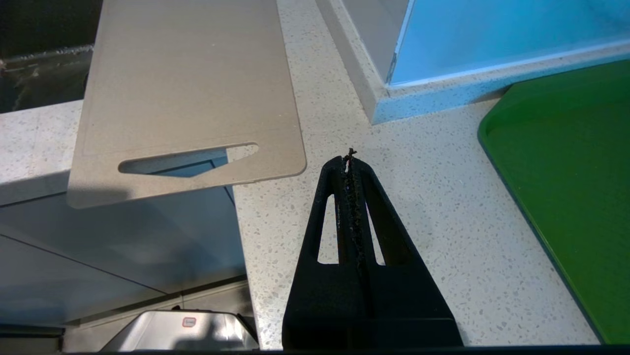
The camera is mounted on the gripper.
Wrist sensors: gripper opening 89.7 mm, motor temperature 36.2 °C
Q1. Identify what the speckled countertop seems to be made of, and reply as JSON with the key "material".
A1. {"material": "stone"}

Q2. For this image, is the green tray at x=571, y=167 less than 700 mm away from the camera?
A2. yes

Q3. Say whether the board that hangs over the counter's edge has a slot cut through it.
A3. Yes, the board has a slot cut through it near one end.

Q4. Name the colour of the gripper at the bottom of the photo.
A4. The gripper is black.

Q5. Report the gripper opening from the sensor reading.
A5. 89.7 mm

